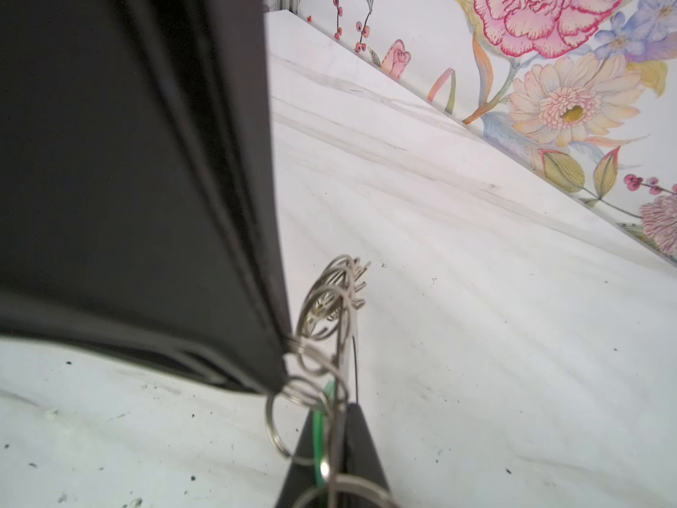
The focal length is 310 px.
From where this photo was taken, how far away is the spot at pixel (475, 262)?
Around 31.8 centimetres.
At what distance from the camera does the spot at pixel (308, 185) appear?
33.6 centimetres, roughly.
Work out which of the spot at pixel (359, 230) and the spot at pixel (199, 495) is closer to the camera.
Going with the spot at pixel (199, 495).
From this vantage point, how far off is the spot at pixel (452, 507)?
The camera is 20.1 centimetres from the spot at pixel (452, 507).
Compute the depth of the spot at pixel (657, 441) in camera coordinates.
24.9 centimetres, roughly.
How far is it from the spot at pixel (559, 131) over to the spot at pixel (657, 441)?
~34.2 centimetres
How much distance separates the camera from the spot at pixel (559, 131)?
Somewhere near 42.1 centimetres.
